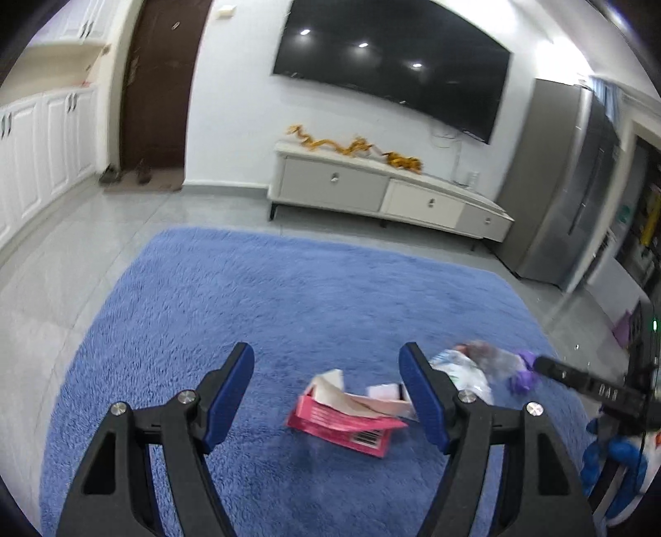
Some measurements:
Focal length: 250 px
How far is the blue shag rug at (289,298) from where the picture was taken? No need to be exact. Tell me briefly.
Estimated at 248 millimetres.

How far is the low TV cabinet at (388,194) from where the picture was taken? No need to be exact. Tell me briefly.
Estimated at 1399 millimetres.

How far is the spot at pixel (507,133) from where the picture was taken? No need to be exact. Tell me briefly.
Estimated at 1426 millimetres.

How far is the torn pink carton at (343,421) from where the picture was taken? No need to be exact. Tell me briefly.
Estimated at 136 millimetres.

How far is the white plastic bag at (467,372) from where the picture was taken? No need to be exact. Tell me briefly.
Estimated at 160 millimetres.

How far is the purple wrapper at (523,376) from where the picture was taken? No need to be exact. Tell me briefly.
Estimated at 178 millimetres.

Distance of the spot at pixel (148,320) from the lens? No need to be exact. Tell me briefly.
Looks like 183 millimetres.

